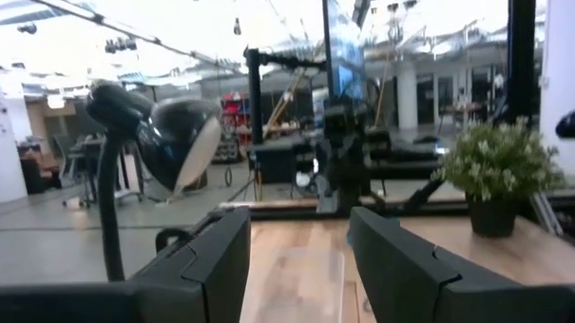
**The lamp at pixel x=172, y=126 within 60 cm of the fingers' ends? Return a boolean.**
true

